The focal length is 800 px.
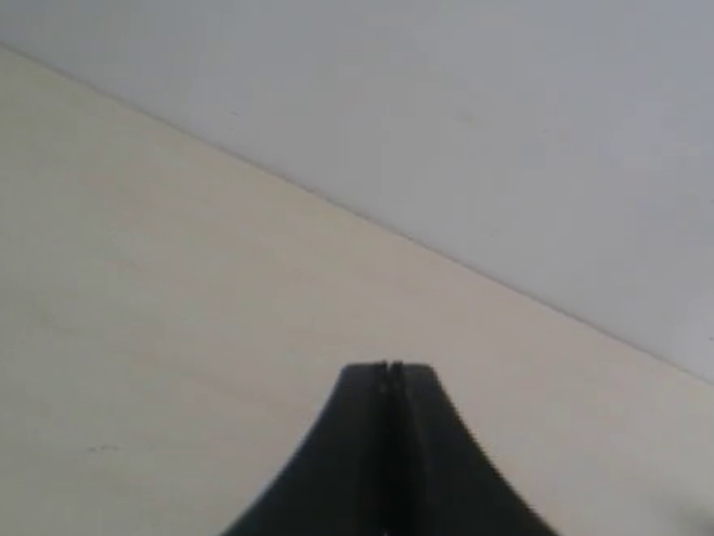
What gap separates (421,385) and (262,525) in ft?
0.122

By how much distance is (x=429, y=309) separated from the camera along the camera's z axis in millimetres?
632

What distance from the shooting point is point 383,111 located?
0.663m

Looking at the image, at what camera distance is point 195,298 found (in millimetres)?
499

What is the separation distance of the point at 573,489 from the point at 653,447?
132 millimetres

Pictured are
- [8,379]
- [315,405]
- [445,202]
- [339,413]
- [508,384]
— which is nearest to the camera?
[339,413]

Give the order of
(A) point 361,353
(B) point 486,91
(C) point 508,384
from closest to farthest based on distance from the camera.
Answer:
(A) point 361,353
(C) point 508,384
(B) point 486,91

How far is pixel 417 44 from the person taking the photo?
2.068 ft

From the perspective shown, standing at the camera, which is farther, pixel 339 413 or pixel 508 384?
pixel 508 384

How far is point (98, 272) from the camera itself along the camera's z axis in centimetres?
47.5

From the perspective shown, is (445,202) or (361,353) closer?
(361,353)

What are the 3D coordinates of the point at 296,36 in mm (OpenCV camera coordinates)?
(-49, -186, 632)

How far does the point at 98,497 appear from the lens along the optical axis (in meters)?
0.356

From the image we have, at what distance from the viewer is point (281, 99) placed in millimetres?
662

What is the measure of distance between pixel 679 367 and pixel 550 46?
353mm

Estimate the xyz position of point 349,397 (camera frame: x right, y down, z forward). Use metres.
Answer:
(-0.001, 0.016, 0.104)

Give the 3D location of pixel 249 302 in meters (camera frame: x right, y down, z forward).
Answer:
(-0.070, 0.022, 0.523)

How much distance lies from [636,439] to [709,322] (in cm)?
19.8

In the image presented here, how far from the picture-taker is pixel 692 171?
0.678 meters

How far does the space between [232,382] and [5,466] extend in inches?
5.22

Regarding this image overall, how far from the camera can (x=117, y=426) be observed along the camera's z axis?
0.391m

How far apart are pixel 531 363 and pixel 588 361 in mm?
81
